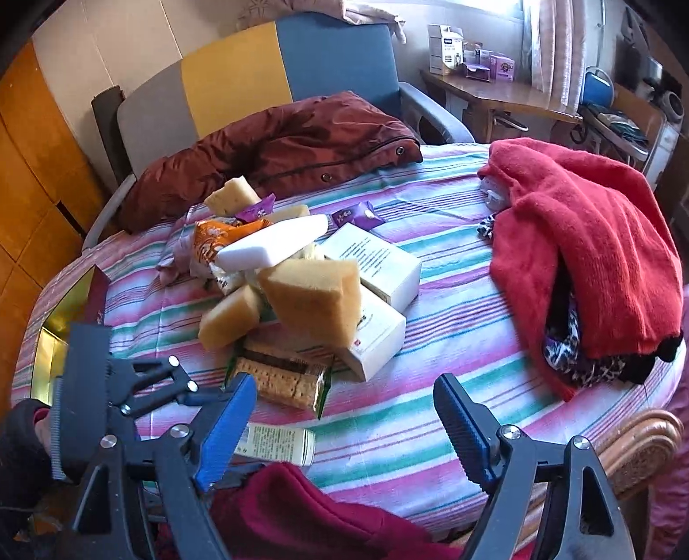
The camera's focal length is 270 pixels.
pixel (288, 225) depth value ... 22.3 cm.
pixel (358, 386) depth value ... 23.2 cm.
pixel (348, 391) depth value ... 23.0 cm.
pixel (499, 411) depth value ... 19.4 cm.
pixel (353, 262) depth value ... 18.4 cm.
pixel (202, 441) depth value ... 6.5 cm.
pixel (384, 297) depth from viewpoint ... 23.5 cm.
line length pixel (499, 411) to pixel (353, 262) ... 18.4 cm.
